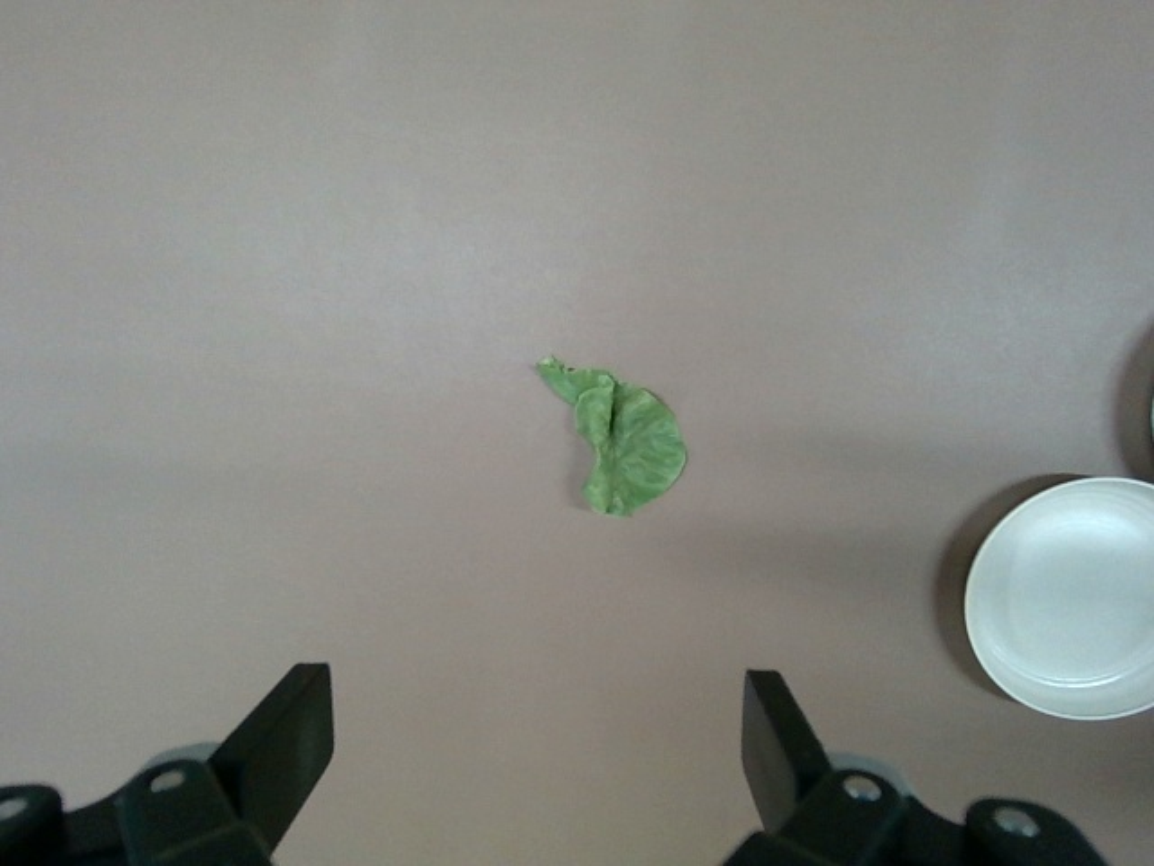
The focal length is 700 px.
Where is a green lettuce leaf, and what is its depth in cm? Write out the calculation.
Pixel: (626, 424)
Edges: (597, 369), (646, 501)
Size in pixels = √((646 - 597)² + (501 - 369)²) = 141 px
True size ≈ 11.6 cm
Depth = focal length × true size / size in pixels = 700 × 11.6 / 141 = 57.6 cm
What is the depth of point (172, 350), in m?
0.598
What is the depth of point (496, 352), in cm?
57.9
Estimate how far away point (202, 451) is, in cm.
60.8
